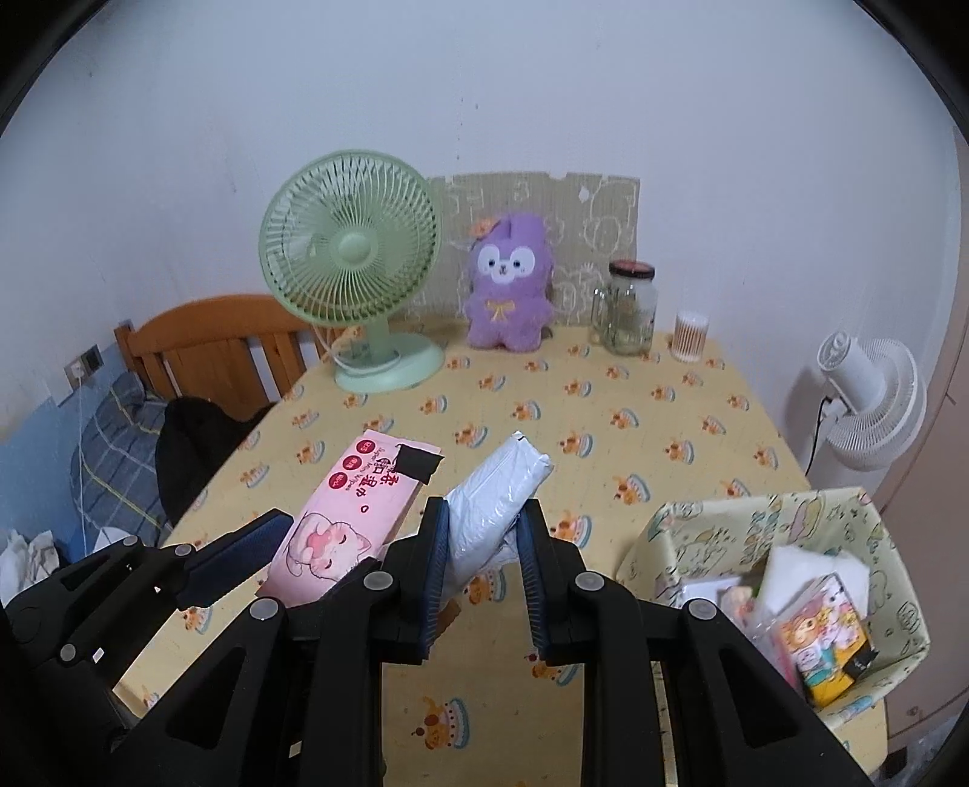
Question: Horizontally in the photo, is the path from the purple plush toy to the patterned storage box near (711, 539) to the right or to the left?
A) right
B) left
Answer: A)

Question: Is a finger opening of 20 centimetres too small for the purple plush toy?
A) Yes
B) No
Answer: B)

Question: From the camera's view, does the patterned storage box near (711, 539) sit to the right or to the left of the white plastic-wrapped pack?
A) right
B) left
Answer: A)

Question: Measured from the camera, is the patterned storage box near (711, 539) farther or closer than the white plastic-wrapped pack?
A) farther
B) closer
Answer: A)

Question: Relative to where the purple plush toy is in the frame, is the white plastic-wrapped pack up or down?
A) up
B) down
Answer: B)

Question: To be placed on the patterned storage box near (711, 539), does the purple plush toy have to go down or up in the frame?
A) up
B) down
Answer: B)

